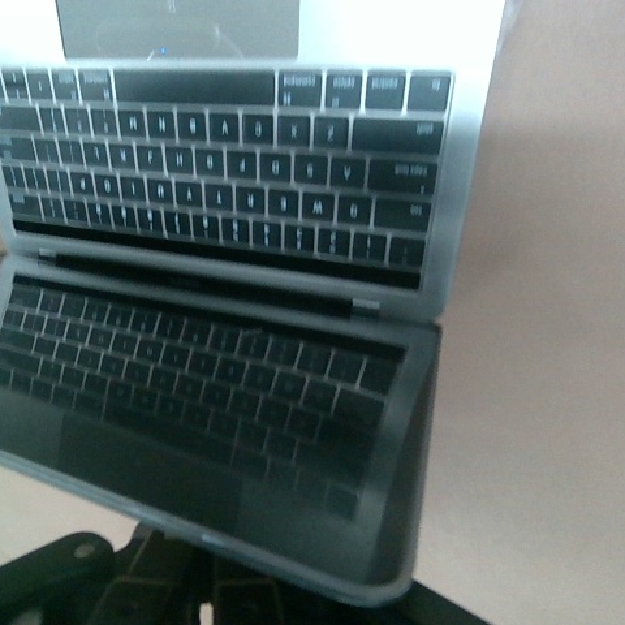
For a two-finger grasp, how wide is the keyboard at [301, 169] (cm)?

10.0 centimetres

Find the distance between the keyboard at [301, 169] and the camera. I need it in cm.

25.6 centimetres

